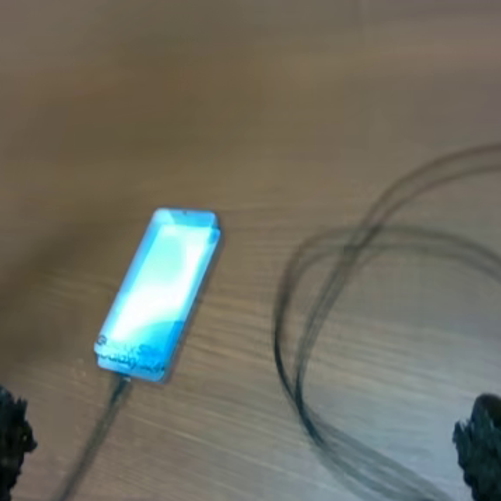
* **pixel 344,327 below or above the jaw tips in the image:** above
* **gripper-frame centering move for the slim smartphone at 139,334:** left: 99 mm; down: 162 mm
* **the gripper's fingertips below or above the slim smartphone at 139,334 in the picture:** below
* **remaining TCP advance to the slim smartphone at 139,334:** 259 mm
